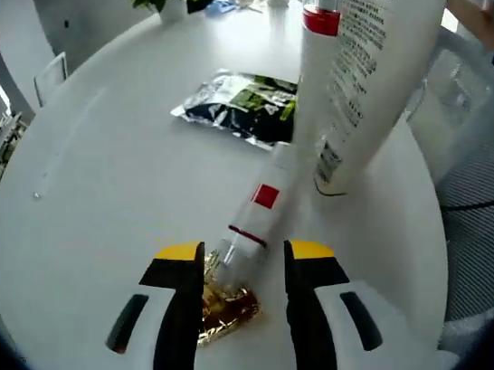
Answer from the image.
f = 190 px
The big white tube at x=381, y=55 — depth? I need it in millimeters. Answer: 43 millimeters
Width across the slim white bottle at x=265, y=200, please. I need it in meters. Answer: 0.03 meters
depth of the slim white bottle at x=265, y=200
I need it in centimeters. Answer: 13 centimeters
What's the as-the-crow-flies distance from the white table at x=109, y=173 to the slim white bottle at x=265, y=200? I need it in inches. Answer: 7 inches
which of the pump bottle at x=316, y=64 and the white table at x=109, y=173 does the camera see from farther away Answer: The white table
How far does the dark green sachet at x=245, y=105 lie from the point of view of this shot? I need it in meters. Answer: 0.22 meters
